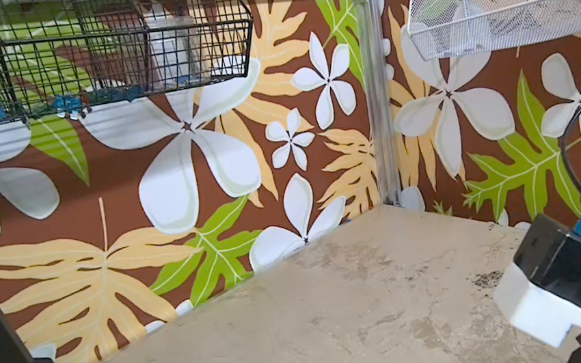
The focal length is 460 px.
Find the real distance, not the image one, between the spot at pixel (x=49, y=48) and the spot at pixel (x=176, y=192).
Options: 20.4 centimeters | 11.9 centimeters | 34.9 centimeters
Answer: 20.4 centimeters
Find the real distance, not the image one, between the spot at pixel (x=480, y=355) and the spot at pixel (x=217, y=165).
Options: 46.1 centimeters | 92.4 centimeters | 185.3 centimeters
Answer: 46.1 centimeters
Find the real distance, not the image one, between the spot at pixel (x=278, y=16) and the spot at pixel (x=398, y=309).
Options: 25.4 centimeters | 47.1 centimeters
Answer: 47.1 centimeters
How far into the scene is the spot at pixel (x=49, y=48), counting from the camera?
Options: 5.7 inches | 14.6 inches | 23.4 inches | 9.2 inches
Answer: 23.4 inches
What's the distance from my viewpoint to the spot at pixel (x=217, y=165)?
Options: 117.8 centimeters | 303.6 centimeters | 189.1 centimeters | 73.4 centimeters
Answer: 73.4 centimeters
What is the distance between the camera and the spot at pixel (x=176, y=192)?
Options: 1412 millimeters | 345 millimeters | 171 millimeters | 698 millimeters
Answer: 698 millimeters
